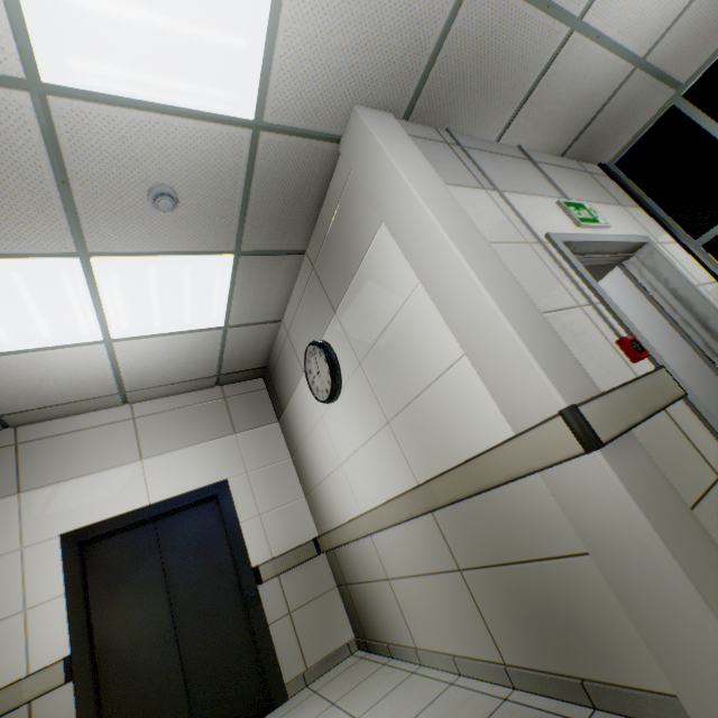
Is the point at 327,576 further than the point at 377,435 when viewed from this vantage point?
Yes

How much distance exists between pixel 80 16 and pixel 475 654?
379 cm

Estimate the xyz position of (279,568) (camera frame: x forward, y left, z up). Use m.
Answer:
(3.79, 0.84, -2.21)

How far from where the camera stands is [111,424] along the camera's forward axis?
3.96 meters

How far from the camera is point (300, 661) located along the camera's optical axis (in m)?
3.49

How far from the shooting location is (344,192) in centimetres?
254

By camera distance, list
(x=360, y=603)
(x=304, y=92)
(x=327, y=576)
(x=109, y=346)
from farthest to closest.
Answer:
(x=327, y=576) > (x=360, y=603) > (x=109, y=346) > (x=304, y=92)

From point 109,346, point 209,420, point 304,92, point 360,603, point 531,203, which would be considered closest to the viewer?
point 304,92

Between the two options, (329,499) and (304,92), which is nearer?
(304,92)

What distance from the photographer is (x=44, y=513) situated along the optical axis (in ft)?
11.0

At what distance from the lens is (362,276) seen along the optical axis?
2.53 m

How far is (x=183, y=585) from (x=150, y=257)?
3.13 meters

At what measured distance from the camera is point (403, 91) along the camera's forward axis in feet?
7.55

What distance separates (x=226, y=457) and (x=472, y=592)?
3.08 meters

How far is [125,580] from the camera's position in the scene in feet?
11.2

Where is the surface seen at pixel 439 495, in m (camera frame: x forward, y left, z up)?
(2.15, -0.48, -0.82)

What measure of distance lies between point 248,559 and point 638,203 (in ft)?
17.9

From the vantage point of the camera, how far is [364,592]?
134 inches

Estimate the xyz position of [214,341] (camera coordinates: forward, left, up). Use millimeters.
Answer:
(3773, 1515, 183)

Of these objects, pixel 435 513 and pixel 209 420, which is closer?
pixel 435 513

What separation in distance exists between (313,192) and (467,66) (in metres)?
1.28

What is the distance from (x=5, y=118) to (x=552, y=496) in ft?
9.85

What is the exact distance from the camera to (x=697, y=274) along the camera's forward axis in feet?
10.5
